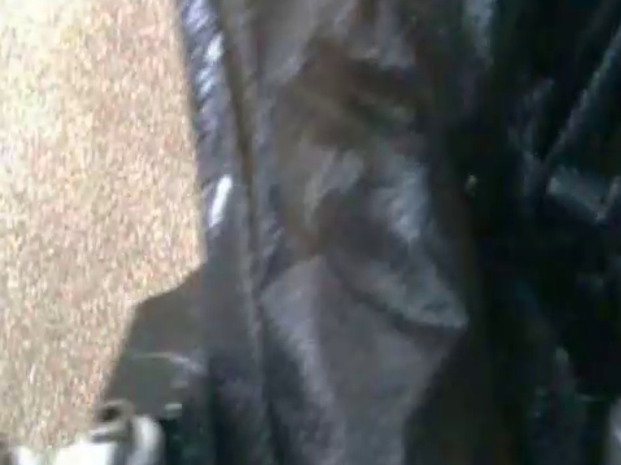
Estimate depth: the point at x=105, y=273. The depth is 0.321 m.
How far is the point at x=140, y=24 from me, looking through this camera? Close to 0.347 m.
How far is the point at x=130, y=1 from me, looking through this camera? Roughly 0.348 m from the viewpoint.
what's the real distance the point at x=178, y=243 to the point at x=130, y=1 roughly 0.105 m
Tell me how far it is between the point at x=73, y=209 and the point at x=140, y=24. Best guess: 0.086 m.
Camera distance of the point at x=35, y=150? 0.322 m from the camera.
